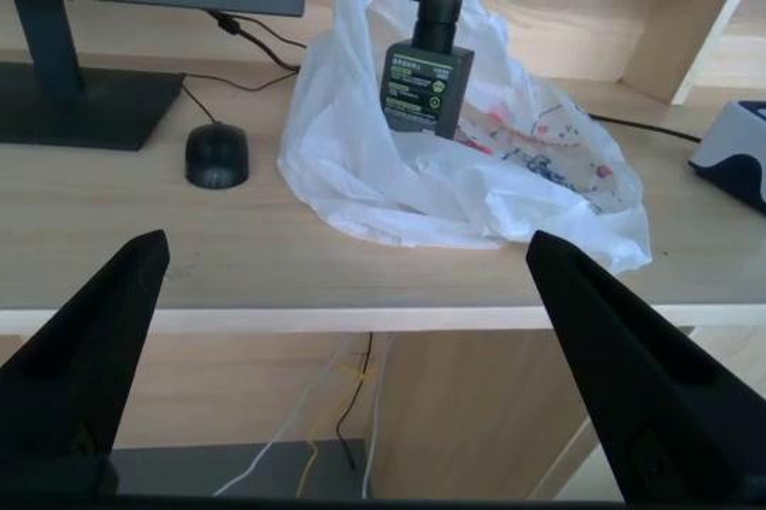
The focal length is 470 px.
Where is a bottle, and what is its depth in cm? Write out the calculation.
Location: (429, 65)
Opposite edges: (386, 58), (470, 72)
Size in the image = sqrt((470 - 386)^2 + (72 - 58)^2) = 85 px
True size ≈ 6.7 cm
Distance = focal length * true size / size in the image = 470 * 6.7 / 85 = 37.0 cm
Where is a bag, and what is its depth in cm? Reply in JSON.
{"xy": [536, 177], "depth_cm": 26.1}
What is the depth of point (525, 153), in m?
0.45
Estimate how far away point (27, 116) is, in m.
0.42
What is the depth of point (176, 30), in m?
0.61
